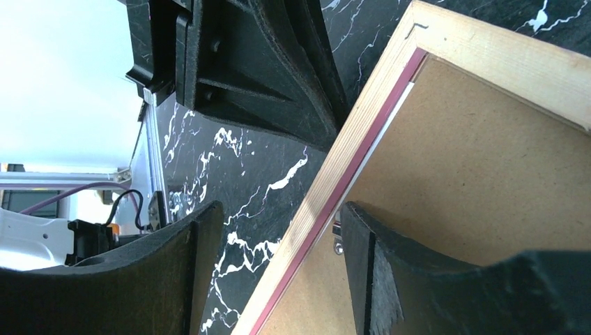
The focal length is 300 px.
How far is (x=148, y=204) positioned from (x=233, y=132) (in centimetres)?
34.3

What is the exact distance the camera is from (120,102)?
607mm

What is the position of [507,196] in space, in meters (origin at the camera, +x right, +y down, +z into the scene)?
(0.070, 0.009, 0.100)

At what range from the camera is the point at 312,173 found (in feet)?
0.642

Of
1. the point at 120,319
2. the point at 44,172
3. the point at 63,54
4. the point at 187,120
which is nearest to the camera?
the point at 120,319

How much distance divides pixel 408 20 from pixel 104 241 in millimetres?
466

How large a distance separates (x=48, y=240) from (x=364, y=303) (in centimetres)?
40.5

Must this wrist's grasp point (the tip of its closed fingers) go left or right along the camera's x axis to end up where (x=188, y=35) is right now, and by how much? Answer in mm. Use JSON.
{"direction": "left", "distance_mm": 33}

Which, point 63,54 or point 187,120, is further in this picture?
point 63,54

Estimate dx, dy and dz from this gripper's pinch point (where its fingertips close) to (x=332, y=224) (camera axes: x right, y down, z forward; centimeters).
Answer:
(2.8, 1.1, 1.3)

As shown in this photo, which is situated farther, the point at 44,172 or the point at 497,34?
the point at 44,172

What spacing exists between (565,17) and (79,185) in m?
0.867

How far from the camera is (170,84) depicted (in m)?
0.136

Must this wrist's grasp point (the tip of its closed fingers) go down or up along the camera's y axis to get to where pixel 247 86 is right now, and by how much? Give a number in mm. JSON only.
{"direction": "up", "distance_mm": 56}

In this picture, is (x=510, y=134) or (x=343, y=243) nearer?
(x=510, y=134)

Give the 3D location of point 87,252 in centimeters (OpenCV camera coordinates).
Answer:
(-27.4, 10.8, 39.3)

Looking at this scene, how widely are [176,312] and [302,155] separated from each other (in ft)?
0.434

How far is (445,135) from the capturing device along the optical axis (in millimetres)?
115

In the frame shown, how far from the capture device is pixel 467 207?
0.110 meters

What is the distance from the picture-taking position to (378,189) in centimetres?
13.9

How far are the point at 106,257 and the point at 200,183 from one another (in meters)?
0.289

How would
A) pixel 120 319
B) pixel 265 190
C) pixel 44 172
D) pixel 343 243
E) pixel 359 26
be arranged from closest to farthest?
pixel 120 319
pixel 343 243
pixel 359 26
pixel 265 190
pixel 44 172

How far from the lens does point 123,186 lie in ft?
2.333

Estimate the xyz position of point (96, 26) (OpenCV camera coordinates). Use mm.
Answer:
(-311, -224, 465)

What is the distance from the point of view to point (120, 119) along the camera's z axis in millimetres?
648

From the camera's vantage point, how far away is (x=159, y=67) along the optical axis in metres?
0.129

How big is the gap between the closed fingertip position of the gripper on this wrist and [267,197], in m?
0.090
